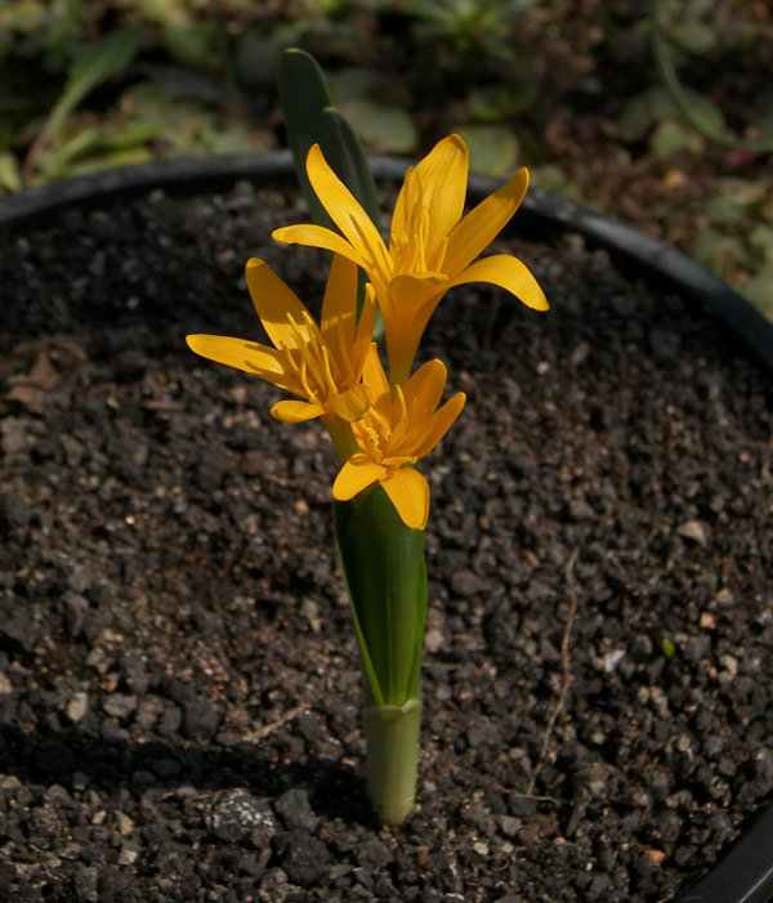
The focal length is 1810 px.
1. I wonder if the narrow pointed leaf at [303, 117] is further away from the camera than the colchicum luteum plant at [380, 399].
Yes.
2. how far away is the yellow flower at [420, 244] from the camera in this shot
23.8 centimetres.
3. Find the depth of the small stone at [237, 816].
28.7 centimetres.
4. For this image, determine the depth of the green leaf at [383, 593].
25.5 centimetres.
